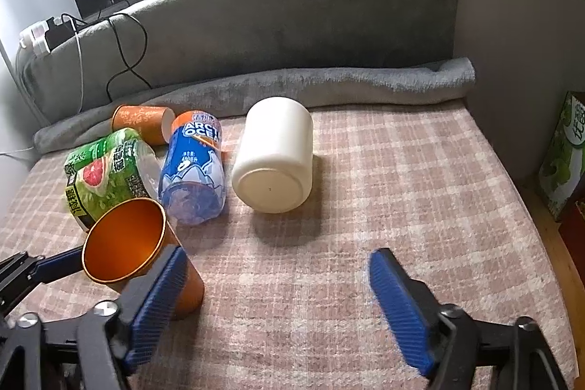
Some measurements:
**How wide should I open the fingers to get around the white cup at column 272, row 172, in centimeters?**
6.4 cm.

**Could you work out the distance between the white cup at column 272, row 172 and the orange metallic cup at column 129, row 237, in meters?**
0.124 m.

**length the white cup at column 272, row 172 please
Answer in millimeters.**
110 mm.

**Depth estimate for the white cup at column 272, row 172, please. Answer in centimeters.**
22.9 cm.

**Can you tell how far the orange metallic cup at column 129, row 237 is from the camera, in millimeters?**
203 mm.

